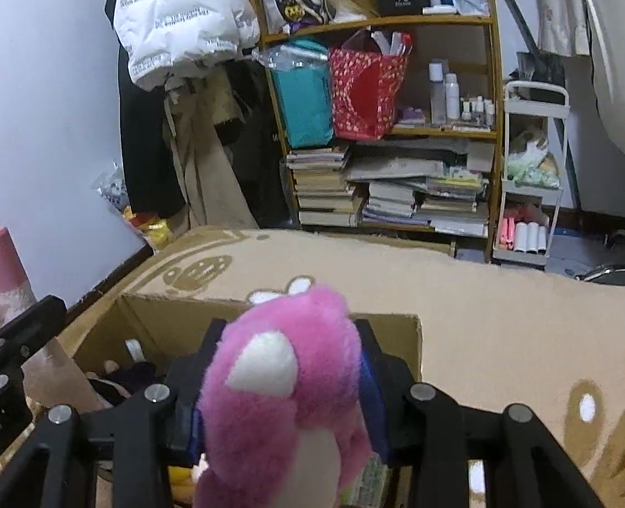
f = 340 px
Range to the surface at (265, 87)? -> The surface at (265, 87) sits about 1085 millimetres away.
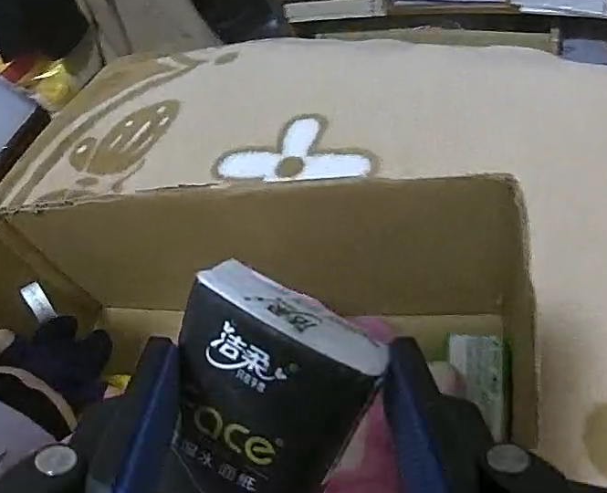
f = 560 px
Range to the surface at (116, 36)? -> The surface at (116, 36) sits about 1050 millimetres away.
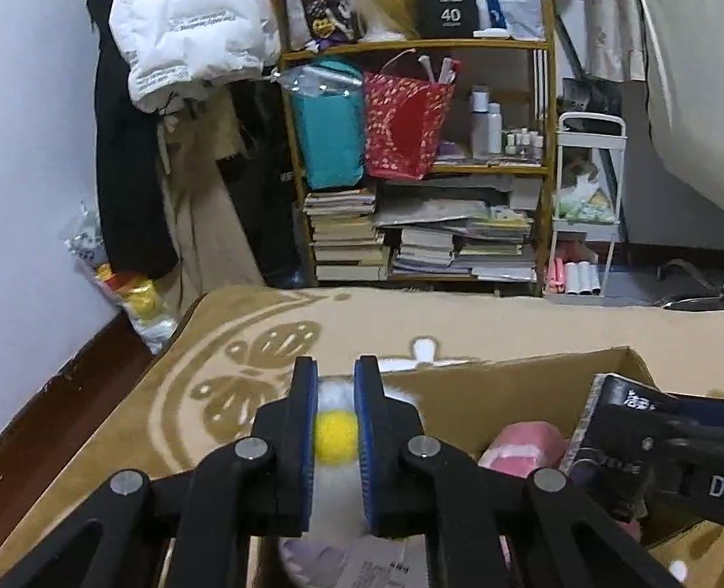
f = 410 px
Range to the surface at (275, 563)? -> The surface at (275, 563) sits about 162 millimetres away.
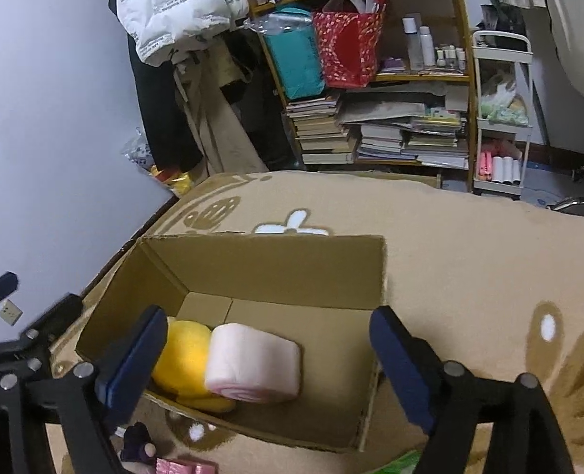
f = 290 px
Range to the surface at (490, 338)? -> The surface at (490, 338) sits about 218 millimetres away.
